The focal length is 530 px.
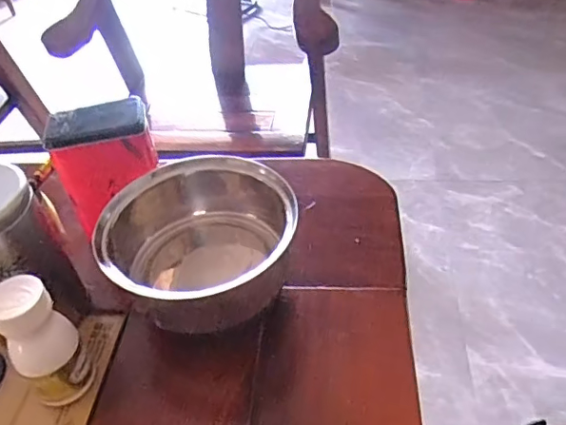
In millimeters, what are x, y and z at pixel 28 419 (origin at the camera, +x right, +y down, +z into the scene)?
(-201, 163, 427)

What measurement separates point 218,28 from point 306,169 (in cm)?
95.0

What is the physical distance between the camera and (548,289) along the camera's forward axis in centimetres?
134.2

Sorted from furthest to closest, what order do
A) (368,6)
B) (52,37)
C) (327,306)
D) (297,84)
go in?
(368,6) > (297,84) > (52,37) > (327,306)

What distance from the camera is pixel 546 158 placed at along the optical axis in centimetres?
170.8

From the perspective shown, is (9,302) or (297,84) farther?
(297,84)

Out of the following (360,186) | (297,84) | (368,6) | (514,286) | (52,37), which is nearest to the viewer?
(360,186)

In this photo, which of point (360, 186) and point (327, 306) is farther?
point (360, 186)

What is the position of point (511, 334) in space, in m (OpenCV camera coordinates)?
(0.531, 0.283, 1.256)

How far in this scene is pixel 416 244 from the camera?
4.889 ft

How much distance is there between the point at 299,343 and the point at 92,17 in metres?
1.046

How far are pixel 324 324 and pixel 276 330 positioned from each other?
0.043 metres

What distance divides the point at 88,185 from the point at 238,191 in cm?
14.3

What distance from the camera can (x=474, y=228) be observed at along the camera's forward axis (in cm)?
149.5

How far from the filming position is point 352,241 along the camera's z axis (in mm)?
533

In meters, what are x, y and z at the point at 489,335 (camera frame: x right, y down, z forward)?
(0.480, 0.285, 1.254)

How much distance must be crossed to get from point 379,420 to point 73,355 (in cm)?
25.2

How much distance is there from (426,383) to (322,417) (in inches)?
31.30

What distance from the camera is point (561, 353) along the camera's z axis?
1.215 metres

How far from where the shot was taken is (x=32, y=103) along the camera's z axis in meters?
1.483

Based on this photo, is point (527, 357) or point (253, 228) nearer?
point (253, 228)

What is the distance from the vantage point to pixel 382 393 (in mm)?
456

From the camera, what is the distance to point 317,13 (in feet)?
3.279
